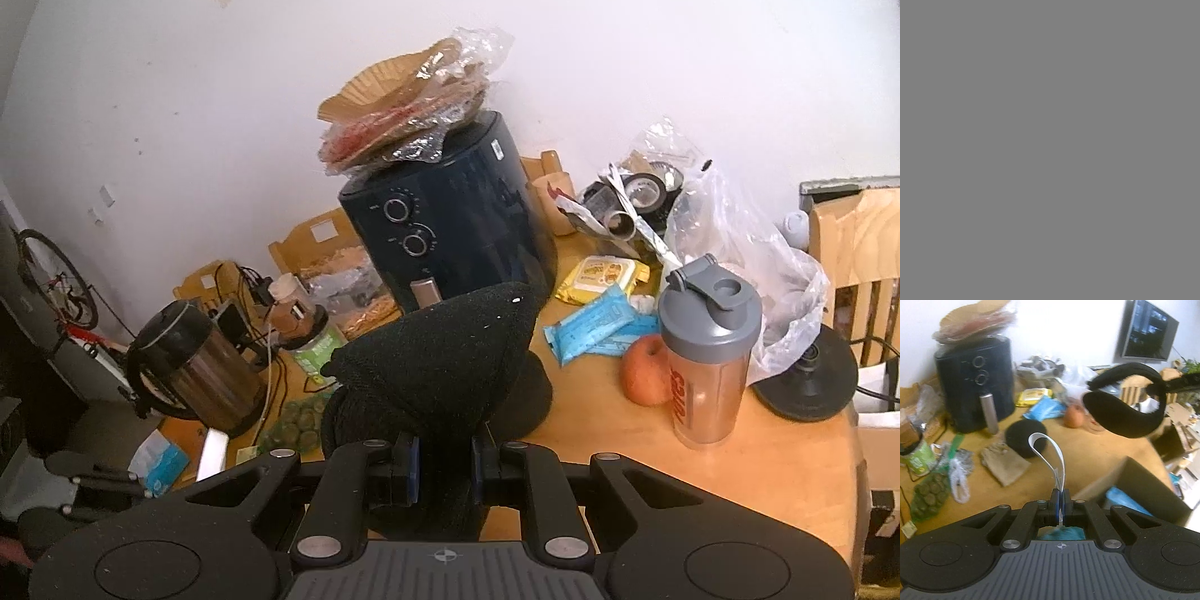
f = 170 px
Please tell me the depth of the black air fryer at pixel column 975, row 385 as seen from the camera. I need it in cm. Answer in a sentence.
The camera is 41.2 centimetres from the black air fryer at pixel column 975, row 385.
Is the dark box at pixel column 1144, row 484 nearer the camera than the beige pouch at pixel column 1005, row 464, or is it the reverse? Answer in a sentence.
The dark box is nearer the lens.
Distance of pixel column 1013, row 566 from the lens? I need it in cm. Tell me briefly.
Roughly 4.4 centimetres from the viewpoint.
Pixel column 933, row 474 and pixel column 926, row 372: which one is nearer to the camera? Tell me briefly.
pixel column 933, row 474
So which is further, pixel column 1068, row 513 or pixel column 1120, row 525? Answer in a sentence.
Pixel column 1068, row 513 is further.
